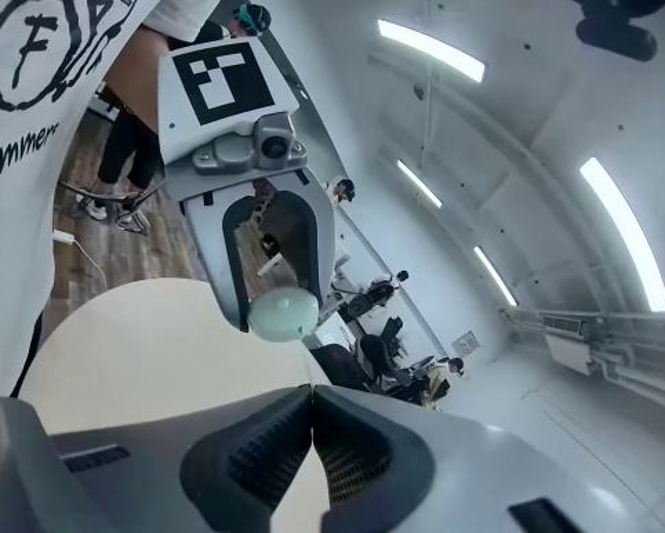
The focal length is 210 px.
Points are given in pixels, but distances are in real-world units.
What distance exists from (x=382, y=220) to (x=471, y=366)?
4.188 meters

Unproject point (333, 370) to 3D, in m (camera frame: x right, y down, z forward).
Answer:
(0.010, 0.525, 0.979)

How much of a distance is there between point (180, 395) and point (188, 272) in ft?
5.048

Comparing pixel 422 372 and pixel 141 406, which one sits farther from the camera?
pixel 422 372

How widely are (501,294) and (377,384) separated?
463.6 cm

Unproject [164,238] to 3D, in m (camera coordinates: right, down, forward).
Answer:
(-1.480, -0.278, 1.521)

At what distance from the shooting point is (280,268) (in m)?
3.436

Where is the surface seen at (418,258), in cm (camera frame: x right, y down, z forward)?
(208.4, -19.7, 491.3)

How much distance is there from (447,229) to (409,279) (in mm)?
1514

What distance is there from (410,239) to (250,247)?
377.9 cm

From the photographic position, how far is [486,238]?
3.582 m

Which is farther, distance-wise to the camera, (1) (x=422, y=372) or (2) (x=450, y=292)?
(2) (x=450, y=292)

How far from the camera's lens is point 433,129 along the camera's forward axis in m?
3.125

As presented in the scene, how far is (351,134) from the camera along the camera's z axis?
4133 millimetres

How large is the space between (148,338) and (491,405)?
460.0cm

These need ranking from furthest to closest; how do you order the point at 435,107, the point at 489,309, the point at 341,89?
the point at 489,309 > the point at 341,89 > the point at 435,107

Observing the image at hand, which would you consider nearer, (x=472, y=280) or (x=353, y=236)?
(x=472, y=280)

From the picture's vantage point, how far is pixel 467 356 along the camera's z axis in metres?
4.259

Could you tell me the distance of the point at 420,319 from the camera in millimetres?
4721

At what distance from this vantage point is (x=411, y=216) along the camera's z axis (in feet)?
16.653

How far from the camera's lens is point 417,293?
482.4cm

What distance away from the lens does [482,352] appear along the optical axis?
13.663 feet

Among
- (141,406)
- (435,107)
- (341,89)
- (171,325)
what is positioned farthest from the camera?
(341,89)
